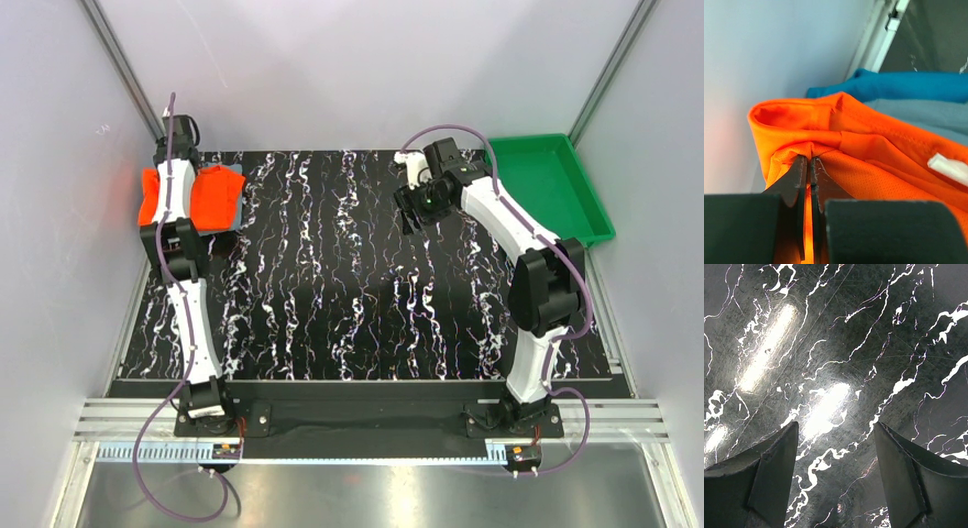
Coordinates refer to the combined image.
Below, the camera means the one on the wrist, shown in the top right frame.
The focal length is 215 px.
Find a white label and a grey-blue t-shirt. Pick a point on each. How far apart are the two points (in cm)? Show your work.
White label: pixel (955, 167), depth: about 11.7 cm
Grey-blue t-shirt: pixel (933, 112), depth: about 14.8 cm
Offset across the image: about 3.4 cm
Depth offset = 14.8 - 11.7 = 3.1 cm
Distance = sqrt(offset across the image^2 + depth offset^2) = sqrt(3.4^2 + 3.1^2) = 4.6 cm
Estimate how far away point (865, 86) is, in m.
0.193
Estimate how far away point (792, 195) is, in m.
0.080
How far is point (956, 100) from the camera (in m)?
0.151
